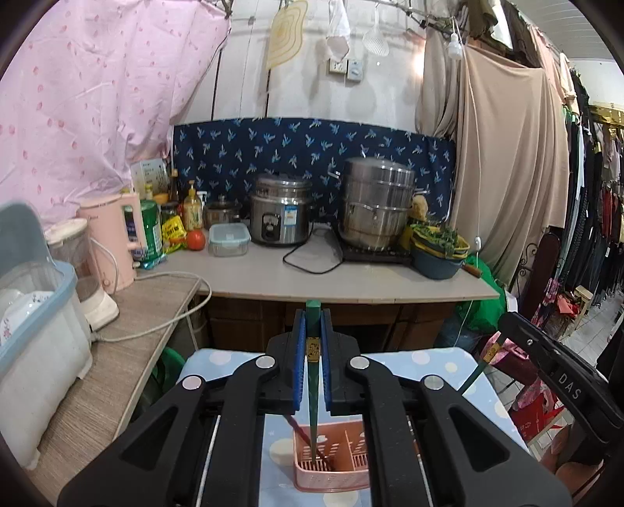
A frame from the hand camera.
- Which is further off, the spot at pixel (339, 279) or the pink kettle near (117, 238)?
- The spot at pixel (339, 279).
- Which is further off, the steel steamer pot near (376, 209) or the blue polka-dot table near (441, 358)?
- The steel steamer pot.
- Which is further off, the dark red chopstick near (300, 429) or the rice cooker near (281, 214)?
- The rice cooker.
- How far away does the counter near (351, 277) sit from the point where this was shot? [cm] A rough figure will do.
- 76 cm.
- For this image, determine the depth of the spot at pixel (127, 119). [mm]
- 591 mm.
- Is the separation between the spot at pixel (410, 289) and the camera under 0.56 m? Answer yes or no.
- No.
